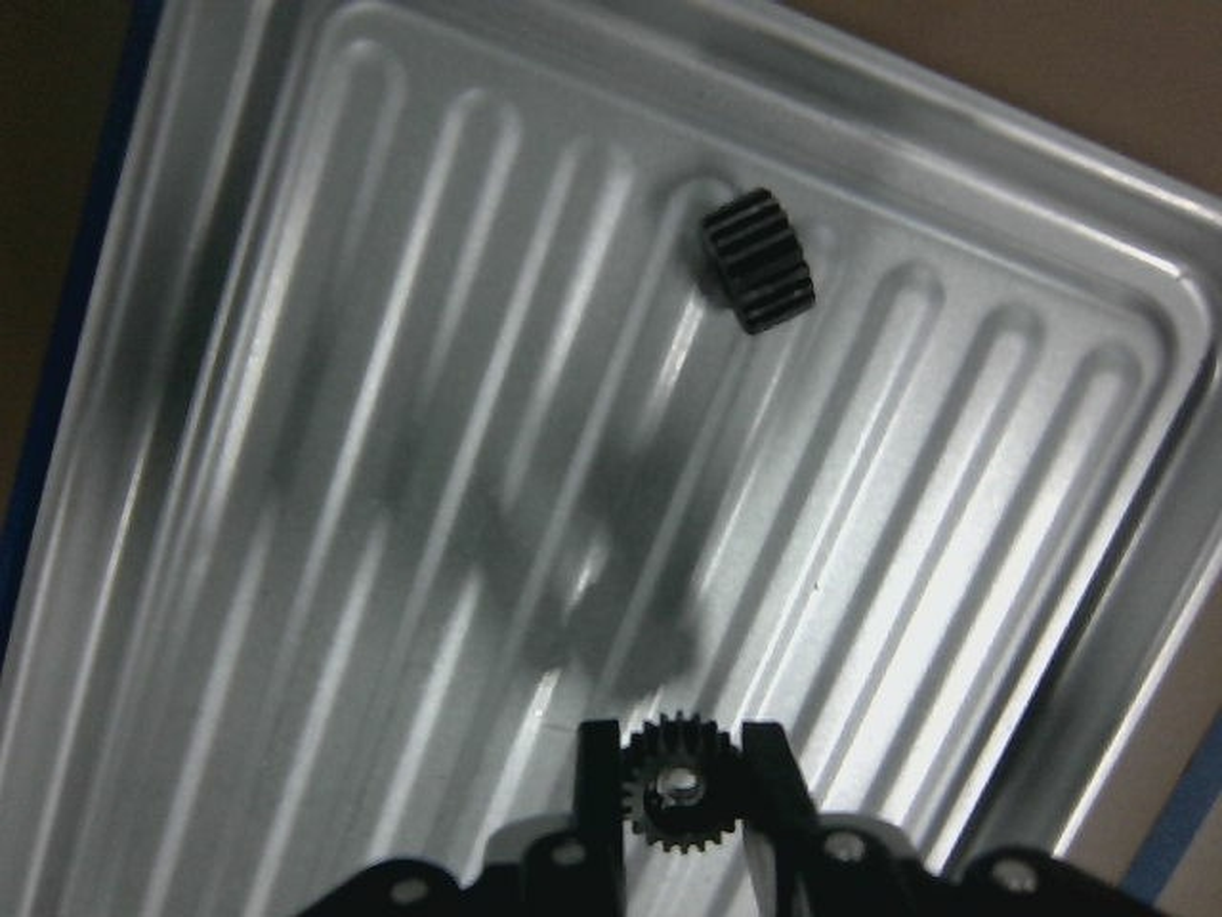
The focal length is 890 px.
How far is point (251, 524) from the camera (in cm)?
16.6
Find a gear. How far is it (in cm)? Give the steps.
Position in the image: (680, 759)
Edges: (679, 713), (679, 849)
Apparent size = 849 − 713 = 136 px
Physical size ≈ 2.1 cm
Depth = focal length × physical size ÷ apparent size = 890 × 2.1 ÷ 136 = 13.7 cm
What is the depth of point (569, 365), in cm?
16.1
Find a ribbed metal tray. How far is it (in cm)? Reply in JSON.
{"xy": [434, 476], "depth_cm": 16.5}
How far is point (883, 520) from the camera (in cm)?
16.8
